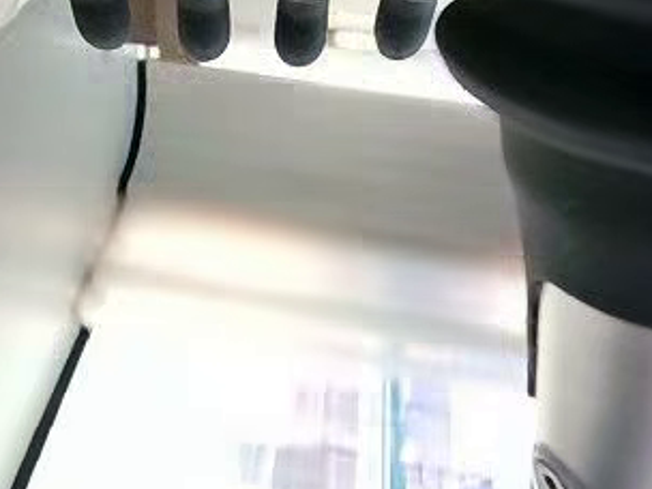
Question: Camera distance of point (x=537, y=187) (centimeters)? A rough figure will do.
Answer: 7 cm

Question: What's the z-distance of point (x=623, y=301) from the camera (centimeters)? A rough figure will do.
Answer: 8 cm

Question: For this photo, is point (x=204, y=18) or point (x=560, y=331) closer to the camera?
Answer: point (x=560, y=331)

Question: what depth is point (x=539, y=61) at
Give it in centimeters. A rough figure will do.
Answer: 7 cm

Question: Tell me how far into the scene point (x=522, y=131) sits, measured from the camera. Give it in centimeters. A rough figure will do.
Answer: 7 cm

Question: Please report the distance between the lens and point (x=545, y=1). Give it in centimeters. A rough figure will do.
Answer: 6 cm

